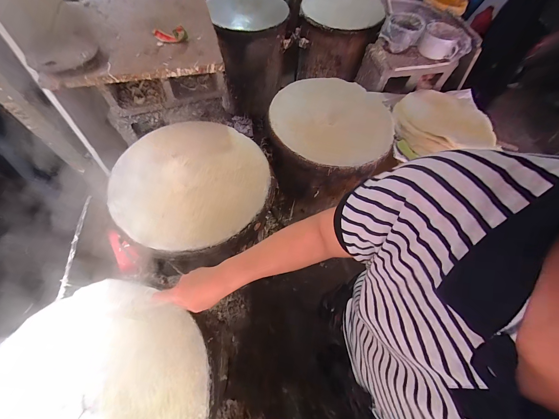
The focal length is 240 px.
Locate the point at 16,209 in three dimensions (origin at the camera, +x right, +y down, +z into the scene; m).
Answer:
(-1.118, -0.001, 1.027)

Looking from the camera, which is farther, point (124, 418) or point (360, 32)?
point (360, 32)

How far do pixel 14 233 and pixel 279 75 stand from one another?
1431mm

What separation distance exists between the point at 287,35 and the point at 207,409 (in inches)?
54.74

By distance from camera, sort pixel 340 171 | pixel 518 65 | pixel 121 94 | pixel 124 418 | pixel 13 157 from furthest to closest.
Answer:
pixel 518 65
pixel 13 157
pixel 121 94
pixel 340 171
pixel 124 418

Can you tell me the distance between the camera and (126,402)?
38.2cm

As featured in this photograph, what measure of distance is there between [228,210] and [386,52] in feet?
3.265

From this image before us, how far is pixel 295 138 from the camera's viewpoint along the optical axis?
2.195ft

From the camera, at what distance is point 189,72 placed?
0.619 meters

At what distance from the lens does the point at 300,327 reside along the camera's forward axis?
114.8 centimetres

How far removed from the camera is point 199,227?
0.537 metres

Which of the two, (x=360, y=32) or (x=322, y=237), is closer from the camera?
(x=322, y=237)

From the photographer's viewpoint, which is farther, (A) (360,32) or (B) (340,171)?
(A) (360,32)

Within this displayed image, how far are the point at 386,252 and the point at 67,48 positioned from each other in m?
0.864

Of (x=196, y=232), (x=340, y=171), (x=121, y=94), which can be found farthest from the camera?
(x=121, y=94)

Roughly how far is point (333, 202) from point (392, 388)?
0.582 m

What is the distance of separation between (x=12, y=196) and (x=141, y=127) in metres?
0.617

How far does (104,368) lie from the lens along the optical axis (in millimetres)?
402

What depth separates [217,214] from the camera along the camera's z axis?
551 millimetres

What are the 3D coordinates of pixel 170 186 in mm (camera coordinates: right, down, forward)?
(-257, -54, 569)

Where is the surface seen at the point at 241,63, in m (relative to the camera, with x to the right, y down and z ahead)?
(-0.185, -0.715, 1.180)

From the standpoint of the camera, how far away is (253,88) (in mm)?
1286

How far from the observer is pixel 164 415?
38.3cm
